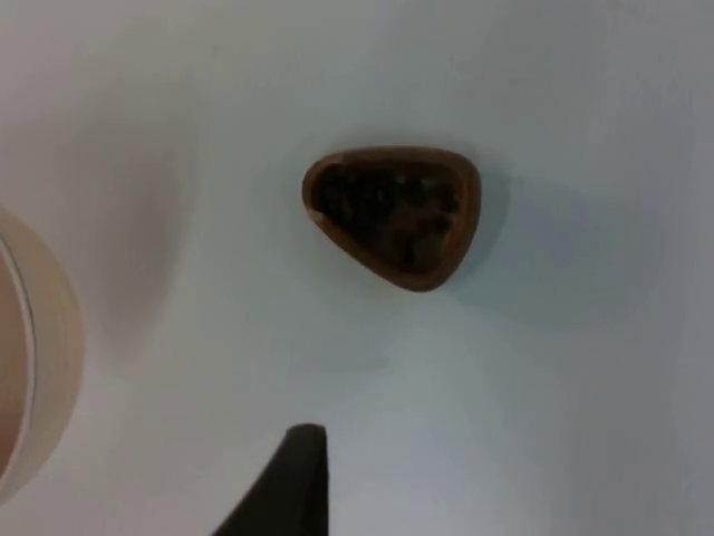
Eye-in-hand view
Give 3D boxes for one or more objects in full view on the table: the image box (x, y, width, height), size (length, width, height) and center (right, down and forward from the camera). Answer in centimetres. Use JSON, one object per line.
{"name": "brown triangular bowl", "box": [302, 146, 179, 145], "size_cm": [9.2, 7.2, 2.4], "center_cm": [1.7, -2.7, 36.6]}

